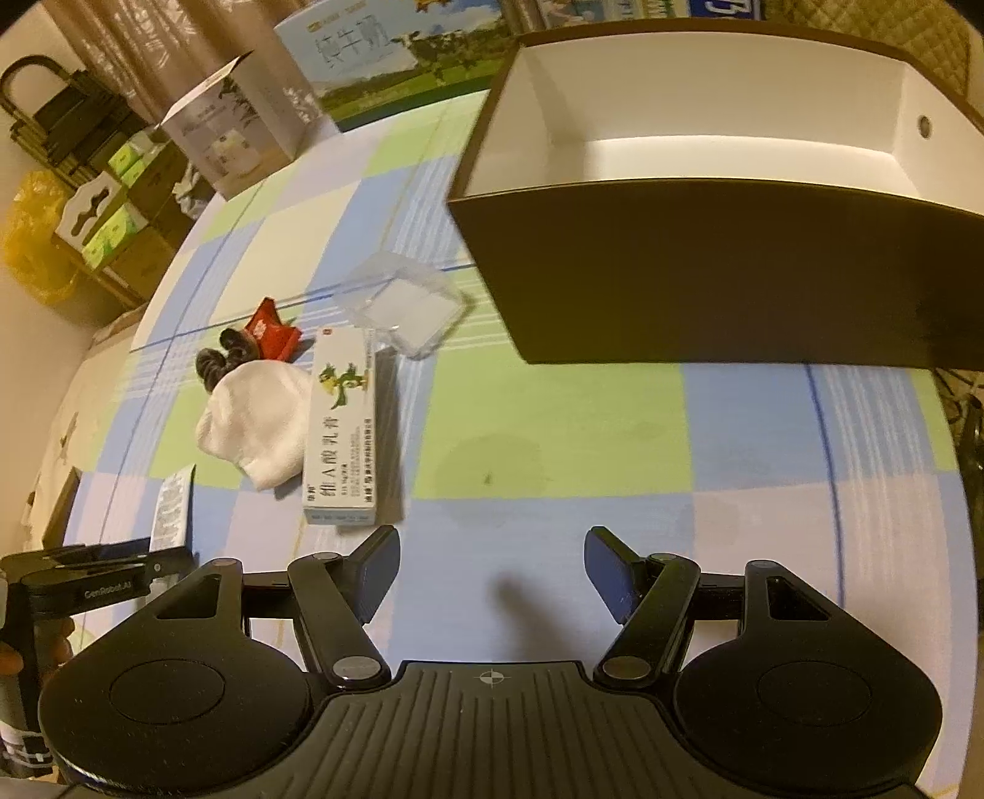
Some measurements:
Input: Sharing only one half of the picture, right or left, which half would mostly show the brown box seen at <671, 190>?
(A) left (B) right
Output: B
Input: For the quickest grab of the brown box seen at <671, 190>, should the gripper parked at the right or left edge of the picture be used?
(A) right (B) left
Output: A
